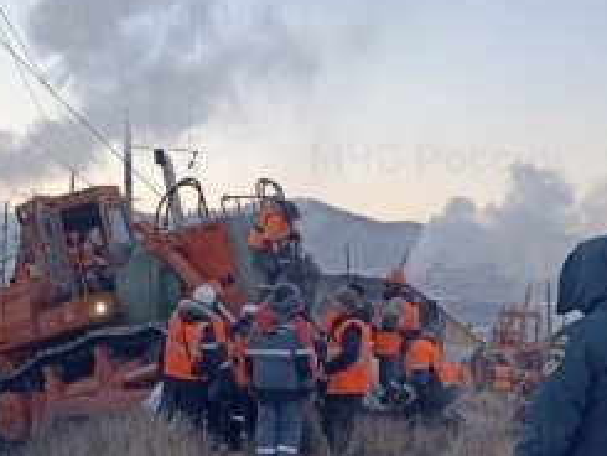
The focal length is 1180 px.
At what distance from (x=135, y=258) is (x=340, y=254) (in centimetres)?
5735

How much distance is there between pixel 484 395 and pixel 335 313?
1175 cm

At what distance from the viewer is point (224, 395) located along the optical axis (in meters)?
9.71

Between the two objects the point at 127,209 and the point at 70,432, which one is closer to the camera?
the point at 70,432

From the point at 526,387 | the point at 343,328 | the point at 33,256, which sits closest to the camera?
the point at 343,328

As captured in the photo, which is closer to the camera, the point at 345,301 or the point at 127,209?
the point at 345,301

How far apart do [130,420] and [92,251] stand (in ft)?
12.7

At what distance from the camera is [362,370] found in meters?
9.22

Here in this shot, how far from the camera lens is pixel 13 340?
12.5m

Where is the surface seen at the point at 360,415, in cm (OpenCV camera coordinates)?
(47, 156, 978)

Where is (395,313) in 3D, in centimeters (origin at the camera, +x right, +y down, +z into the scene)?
(80, 76, 1047)

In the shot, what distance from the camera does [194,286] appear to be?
1163 centimetres

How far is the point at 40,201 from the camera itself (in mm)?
12630

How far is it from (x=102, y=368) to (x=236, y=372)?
249 centimetres

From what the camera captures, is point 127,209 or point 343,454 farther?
point 127,209

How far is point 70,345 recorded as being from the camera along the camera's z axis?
11.7 metres

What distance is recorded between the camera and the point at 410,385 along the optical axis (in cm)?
1042

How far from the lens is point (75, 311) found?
39.9 ft

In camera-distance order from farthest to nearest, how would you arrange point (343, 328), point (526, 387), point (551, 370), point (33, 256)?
1. point (526, 387)
2. point (33, 256)
3. point (343, 328)
4. point (551, 370)

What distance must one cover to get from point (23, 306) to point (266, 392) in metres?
5.00

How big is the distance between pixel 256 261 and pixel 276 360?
14.1ft

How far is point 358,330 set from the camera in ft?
29.8

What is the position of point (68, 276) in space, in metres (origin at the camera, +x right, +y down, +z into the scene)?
(-2.52, 0.51, 12.42)
